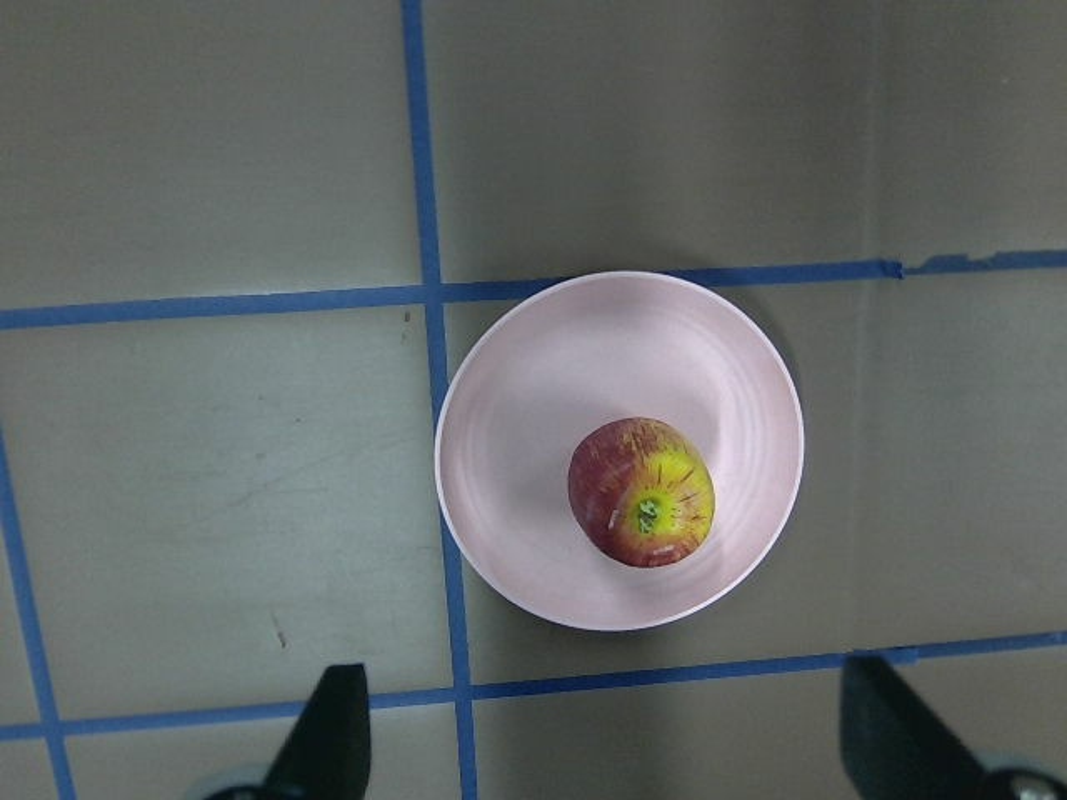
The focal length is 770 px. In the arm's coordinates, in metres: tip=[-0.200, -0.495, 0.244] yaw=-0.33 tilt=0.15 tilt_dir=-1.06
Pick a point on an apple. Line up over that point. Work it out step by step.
Apple: pixel (639, 482)
Going straight down, the gripper lands at: (508, 417)
Offset right in the image ≈ 0.054 m
Offset up in the image ≈ -0.018 m
Image right, in the arm's axes = (cos(yaw), sin(yaw)) = (cos(-0.33), sin(-0.33)) = (0.946, -0.324)
Image up, in the arm's axes = (-sin(yaw), cos(yaw)) = (0.324, 0.946)
Move = offset right * image right + offset up * image up = 0.054 * (0.946, -0.324) + (-0.018) * (0.324, 0.946) = (0.045, -0.035) m
Target = tip + move = (-0.200, -0.495) + (0.045, -0.035) = (-0.155, -0.530) m
Distance to move = sqrt(0.045^2 + (-0.035)^2) = 0.057 m
Already lined up (within 0.02 m)? 0.057 >= 0.02, so no
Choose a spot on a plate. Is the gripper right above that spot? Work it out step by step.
Plate: pixel (602, 349)
Going straight down, the gripper lands at: (508, 417)
Offset right in the image ≈ 0.049 m
Offset up in the image ≈ 0.035 m
Image right, in the arm's axes = (cos(yaw), sin(yaw)) = (cos(-0.33), sin(-0.33)) = (0.946, -0.324)
Image up, in the arm's axes = (-sin(yaw), cos(yaw)) = (0.324, 0.946)
Move = offset right * image right + offset up * image up = 0.049 * (0.946, -0.324) + 0.035 * (0.324, 0.946) = (0.058, 0.017) m
Target = tip + move = (-0.200, -0.495) + (0.058, 0.017) = (-0.142, -0.478) m
Distance to move = sqrt(0.058^2 + 0.017^2) = 0.060 m
Lined up (within 0.02 m)? 0.060 >= 0.02, so no
